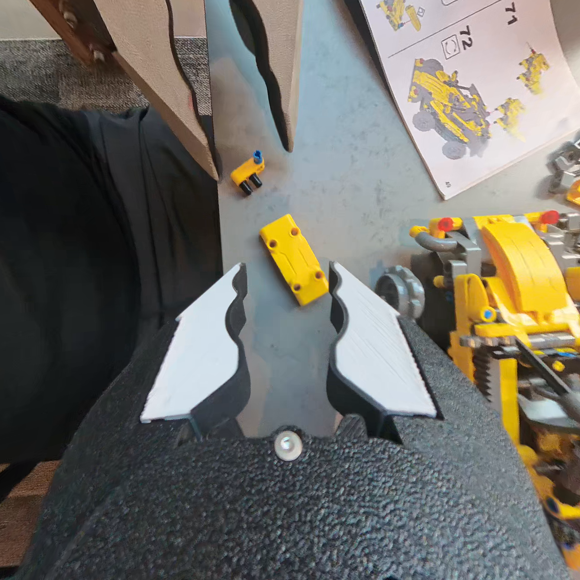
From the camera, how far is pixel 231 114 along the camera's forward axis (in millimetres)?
161

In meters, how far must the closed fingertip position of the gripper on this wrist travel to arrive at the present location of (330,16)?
0.17

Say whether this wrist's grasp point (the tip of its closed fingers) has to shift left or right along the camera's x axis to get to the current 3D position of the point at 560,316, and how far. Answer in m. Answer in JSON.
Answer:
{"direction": "right", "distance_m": 0.136}

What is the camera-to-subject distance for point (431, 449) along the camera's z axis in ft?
0.18

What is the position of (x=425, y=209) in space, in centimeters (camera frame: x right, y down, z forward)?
(9.5, -5.6, 17.0)

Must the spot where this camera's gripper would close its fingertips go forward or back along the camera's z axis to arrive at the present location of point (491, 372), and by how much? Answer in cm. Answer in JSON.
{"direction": "back", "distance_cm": 3.7}

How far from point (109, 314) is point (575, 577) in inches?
16.39

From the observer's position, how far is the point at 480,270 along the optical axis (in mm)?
133

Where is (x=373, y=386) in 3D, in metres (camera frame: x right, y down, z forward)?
(0.023, 0.027, 0.068)

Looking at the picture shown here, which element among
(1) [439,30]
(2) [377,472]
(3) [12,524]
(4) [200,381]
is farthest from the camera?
(3) [12,524]

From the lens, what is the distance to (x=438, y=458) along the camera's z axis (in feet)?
0.17

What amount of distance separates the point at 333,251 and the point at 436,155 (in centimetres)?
9.8

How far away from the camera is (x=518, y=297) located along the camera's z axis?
0.12 m

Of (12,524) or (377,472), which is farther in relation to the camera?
(12,524)

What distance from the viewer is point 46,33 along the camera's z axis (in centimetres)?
78.4

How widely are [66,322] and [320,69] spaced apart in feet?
0.83

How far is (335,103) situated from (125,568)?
21.9cm

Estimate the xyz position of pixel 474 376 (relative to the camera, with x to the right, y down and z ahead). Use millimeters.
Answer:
(94, 44, 124)

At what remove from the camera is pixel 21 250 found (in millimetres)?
154

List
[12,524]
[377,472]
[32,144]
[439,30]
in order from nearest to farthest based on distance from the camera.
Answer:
[377,472]
[439,30]
[32,144]
[12,524]

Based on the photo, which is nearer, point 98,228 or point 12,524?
point 98,228

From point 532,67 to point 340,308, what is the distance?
0.765 ft

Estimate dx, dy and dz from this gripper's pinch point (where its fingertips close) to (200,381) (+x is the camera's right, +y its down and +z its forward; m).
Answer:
(-0.025, 0.040, -0.084)

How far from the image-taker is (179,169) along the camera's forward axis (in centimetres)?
25.5

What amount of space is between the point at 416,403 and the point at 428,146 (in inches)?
6.95

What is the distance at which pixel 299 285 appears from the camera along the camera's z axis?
158 mm

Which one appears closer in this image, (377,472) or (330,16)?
(377,472)
